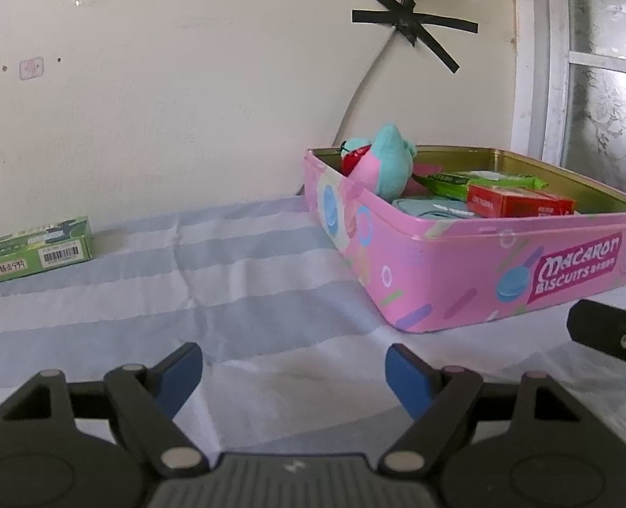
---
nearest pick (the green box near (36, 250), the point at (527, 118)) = green box near (36, 250)
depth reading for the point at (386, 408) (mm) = 162
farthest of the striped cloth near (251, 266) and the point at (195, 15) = point at (195, 15)
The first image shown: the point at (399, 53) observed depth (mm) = 466
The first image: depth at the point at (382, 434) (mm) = 148
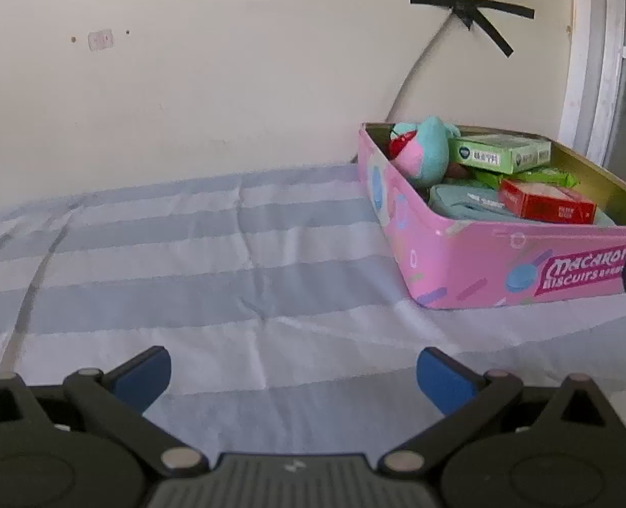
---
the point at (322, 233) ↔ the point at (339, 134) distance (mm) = 215
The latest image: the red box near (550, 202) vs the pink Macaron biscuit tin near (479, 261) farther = red box
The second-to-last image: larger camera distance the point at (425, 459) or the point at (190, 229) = point at (190, 229)
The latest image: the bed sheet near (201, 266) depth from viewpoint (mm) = 306
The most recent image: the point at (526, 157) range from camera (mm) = 330
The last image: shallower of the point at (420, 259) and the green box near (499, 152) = point at (420, 259)
